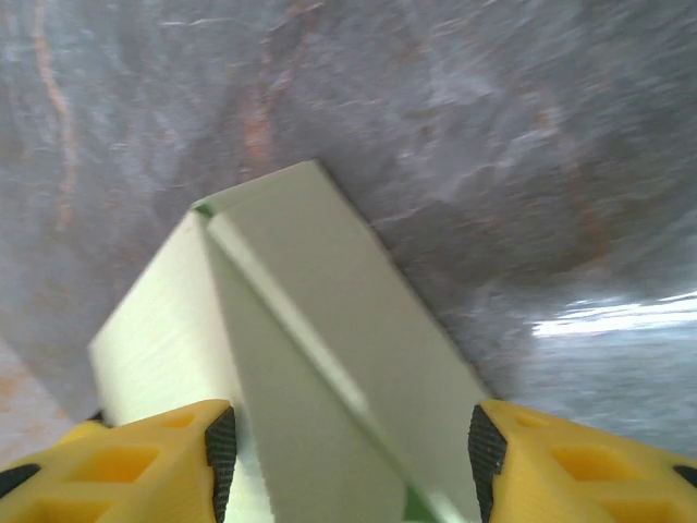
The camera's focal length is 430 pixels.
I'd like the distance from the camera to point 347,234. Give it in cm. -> 12.1 cm
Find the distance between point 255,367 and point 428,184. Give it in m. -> 0.062 m
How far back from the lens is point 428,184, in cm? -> 11.1 cm
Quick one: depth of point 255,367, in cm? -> 9.5 cm
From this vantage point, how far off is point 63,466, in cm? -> 6.3 cm
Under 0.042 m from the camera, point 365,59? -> No
